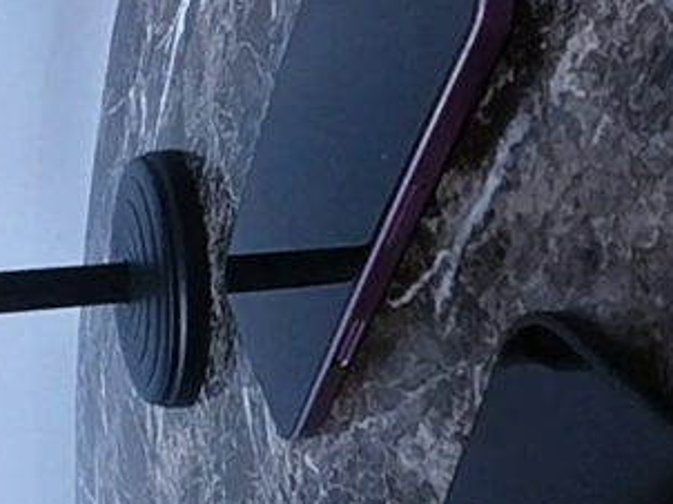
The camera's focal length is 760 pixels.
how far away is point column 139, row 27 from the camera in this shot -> 38.3 centimeters
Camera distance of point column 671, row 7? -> 10.4 centimeters
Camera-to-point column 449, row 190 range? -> 15.5 centimeters
